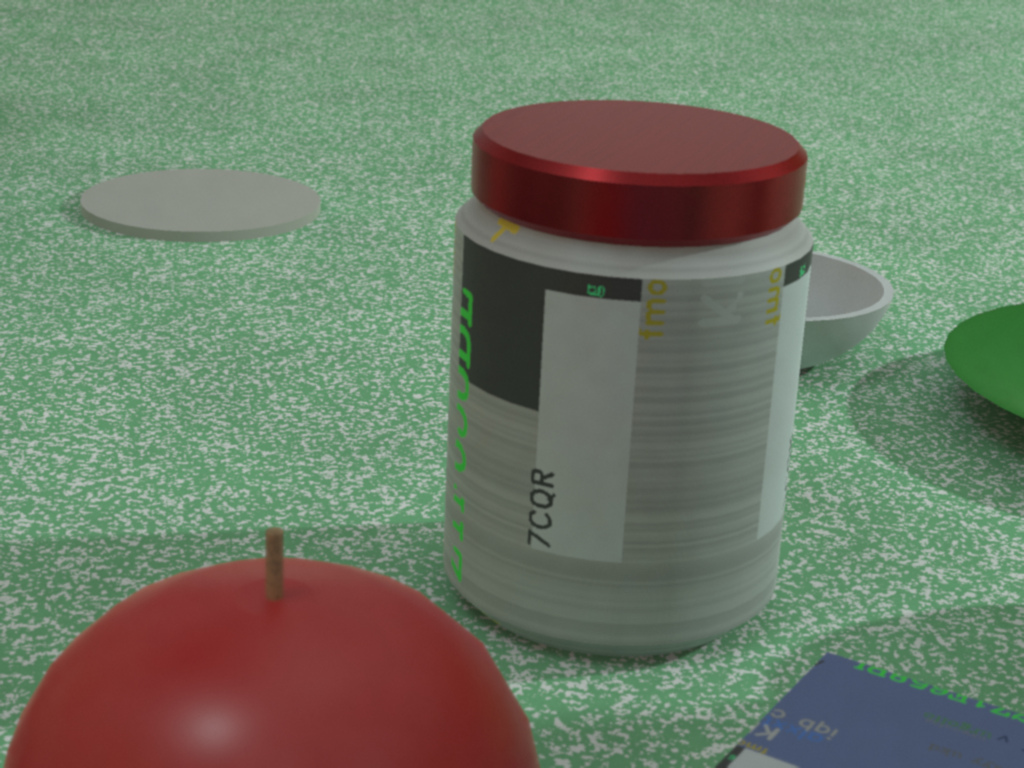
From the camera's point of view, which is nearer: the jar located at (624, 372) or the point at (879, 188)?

The jar located at (624, 372).

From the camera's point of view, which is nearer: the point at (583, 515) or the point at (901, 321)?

The point at (583, 515).

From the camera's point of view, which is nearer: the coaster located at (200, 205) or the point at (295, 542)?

The point at (295, 542).

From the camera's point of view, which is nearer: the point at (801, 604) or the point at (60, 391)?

The point at (801, 604).

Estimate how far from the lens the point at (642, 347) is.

35.7 cm.

